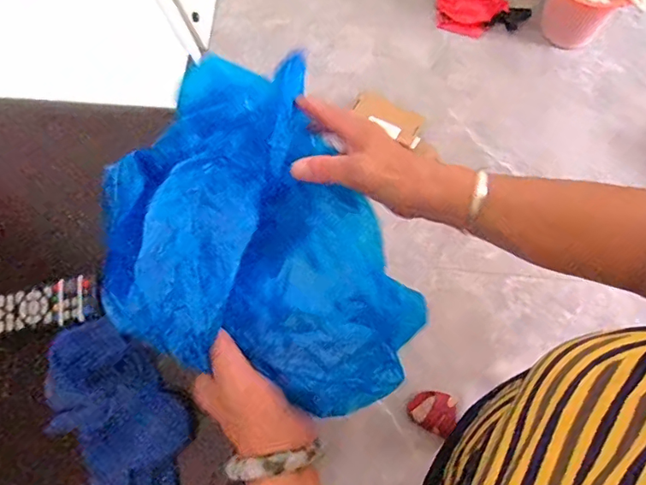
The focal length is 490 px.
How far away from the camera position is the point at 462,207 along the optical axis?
15.96 inches

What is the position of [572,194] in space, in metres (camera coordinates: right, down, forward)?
(0.202, -0.039, 0.378)

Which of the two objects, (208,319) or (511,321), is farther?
(511,321)

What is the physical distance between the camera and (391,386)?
405 millimetres

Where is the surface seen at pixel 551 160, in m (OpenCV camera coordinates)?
(0.786, -0.282, 1.616)

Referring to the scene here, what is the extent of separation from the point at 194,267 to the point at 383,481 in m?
1.078

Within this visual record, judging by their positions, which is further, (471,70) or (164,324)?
(471,70)

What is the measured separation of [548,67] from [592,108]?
0.655ft

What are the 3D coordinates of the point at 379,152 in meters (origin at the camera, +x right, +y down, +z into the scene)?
(0.048, -0.076, 0.411)

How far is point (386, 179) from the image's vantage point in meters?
0.400

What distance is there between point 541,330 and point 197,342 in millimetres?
1226

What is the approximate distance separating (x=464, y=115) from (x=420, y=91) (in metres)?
0.193

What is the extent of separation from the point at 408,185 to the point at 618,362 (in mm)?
202

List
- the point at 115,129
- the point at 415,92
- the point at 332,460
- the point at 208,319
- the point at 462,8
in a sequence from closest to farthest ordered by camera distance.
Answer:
the point at 208,319 → the point at 115,129 → the point at 332,460 → the point at 462,8 → the point at 415,92

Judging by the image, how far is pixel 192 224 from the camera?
0.397 metres

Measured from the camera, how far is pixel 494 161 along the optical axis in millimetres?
1487

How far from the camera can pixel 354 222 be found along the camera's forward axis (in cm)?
41.2

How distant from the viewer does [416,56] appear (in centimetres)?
178.2

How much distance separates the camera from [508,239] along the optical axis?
41.6 centimetres

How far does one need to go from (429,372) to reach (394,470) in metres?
0.264

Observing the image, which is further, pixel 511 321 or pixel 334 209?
pixel 511 321

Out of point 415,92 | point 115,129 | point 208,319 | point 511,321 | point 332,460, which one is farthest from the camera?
point 415,92

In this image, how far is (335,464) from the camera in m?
1.232
